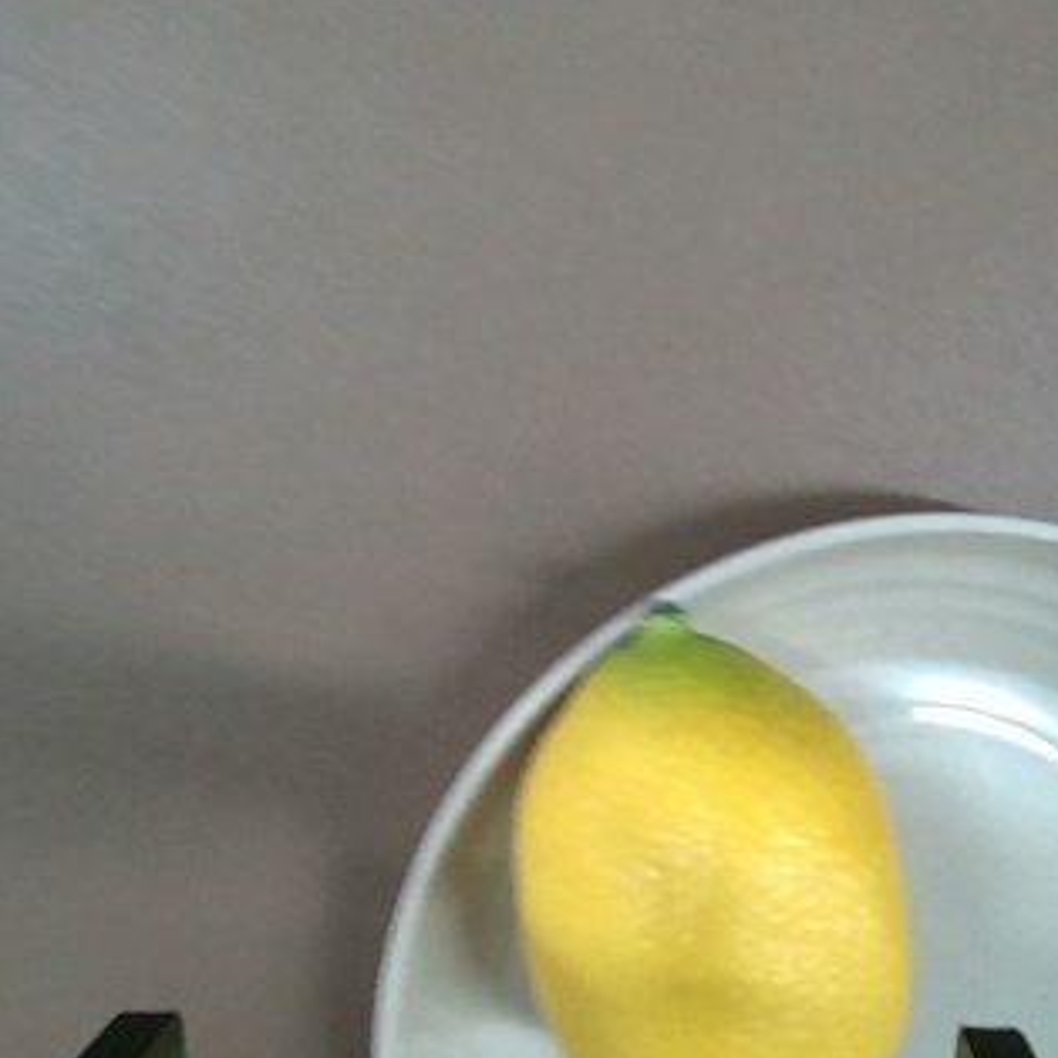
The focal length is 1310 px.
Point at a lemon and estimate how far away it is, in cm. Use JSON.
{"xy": [705, 857], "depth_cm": 18.7}
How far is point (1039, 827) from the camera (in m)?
0.252
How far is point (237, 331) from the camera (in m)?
0.234
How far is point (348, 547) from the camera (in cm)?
24.1
